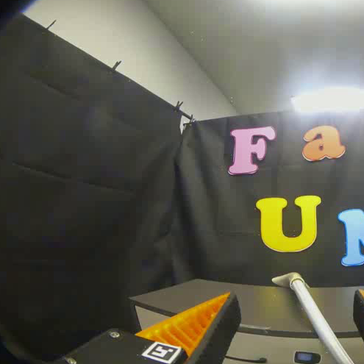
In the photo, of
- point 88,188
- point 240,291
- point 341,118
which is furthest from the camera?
point 341,118

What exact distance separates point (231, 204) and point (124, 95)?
0.836 meters

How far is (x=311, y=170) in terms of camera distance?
3.433 ft

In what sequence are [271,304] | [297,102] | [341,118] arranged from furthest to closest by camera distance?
[297,102] → [341,118] → [271,304]

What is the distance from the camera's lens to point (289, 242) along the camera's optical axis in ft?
3.180

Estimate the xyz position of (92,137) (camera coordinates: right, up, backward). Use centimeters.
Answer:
(-40.0, 20.2, -96.0)

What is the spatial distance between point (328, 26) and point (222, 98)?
56.39 inches

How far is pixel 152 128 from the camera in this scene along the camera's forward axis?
1290 millimetres

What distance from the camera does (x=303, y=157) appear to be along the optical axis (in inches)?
43.08

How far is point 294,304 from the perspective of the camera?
413 millimetres

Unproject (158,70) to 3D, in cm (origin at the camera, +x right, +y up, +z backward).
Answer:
(-25.8, 88.4, -157.6)

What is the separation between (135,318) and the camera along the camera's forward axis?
1.571 feet

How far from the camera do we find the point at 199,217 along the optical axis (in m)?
1.182

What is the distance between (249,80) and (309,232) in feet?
6.799

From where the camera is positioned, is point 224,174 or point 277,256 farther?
point 224,174

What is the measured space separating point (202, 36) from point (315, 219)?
1.918 meters

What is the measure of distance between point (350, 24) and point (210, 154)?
171.5 cm

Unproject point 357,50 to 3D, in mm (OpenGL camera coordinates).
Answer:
(1413, 1487, -1502)

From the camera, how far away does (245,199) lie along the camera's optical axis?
114.3cm

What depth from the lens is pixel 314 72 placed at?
2.010 meters

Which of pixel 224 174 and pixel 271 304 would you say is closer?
pixel 271 304

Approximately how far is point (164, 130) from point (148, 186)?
0.399 m

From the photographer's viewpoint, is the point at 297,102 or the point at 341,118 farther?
the point at 297,102
